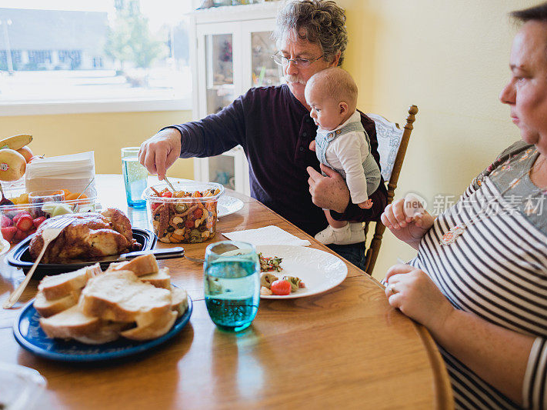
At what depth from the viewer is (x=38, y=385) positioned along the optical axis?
0.53 metres

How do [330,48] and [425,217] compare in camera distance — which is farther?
[330,48]

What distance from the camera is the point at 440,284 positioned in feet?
3.65

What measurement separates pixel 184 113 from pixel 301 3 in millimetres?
2231

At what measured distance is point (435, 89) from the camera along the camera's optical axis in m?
2.18

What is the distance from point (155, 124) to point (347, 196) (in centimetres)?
248

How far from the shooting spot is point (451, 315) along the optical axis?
922 mm

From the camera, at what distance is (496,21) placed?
1.79 meters

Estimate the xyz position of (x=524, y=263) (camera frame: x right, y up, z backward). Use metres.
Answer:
(0.51, -0.12, -0.95)

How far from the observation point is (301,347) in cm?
79

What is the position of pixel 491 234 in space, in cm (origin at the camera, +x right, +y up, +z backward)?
(49, -7, -104)

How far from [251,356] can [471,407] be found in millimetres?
527

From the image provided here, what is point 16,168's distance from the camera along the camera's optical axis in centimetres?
172

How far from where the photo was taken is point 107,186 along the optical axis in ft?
6.45

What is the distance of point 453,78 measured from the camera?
2.05 metres

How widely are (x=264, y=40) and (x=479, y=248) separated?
2470 millimetres

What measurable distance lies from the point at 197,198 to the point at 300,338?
0.59 meters

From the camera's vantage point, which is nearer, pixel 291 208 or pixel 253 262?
pixel 253 262

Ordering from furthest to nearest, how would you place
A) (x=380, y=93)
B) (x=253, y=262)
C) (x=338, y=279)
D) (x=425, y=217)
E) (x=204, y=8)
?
(x=204, y=8), (x=380, y=93), (x=425, y=217), (x=338, y=279), (x=253, y=262)

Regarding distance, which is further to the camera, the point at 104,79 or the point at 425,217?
the point at 104,79

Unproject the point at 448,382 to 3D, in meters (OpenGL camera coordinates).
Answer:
(0.28, -0.28, -0.73)

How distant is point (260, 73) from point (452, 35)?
1.47 metres

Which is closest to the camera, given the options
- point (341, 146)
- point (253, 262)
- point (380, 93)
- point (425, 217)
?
point (253, 262)
